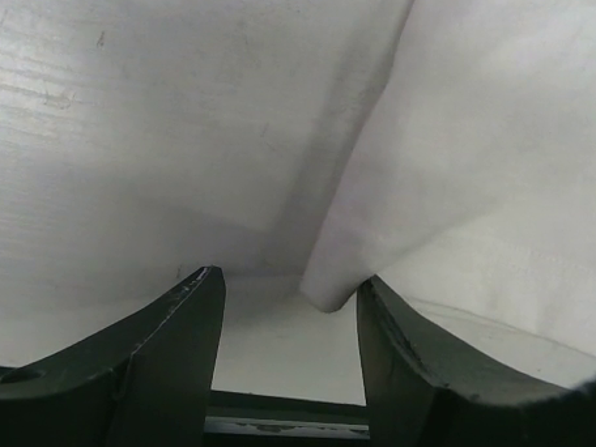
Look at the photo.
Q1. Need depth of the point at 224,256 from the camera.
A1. 14.8 cm.

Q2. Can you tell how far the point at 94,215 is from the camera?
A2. 13.4 cm.

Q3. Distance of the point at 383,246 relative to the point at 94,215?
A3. 8.1 cm.

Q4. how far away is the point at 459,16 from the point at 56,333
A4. 14.0 cm.

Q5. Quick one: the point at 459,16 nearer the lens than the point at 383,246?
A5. Yes.

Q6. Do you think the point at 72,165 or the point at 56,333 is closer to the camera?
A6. The point at 72,165.

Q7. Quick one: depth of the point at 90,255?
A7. 13.9 cm.

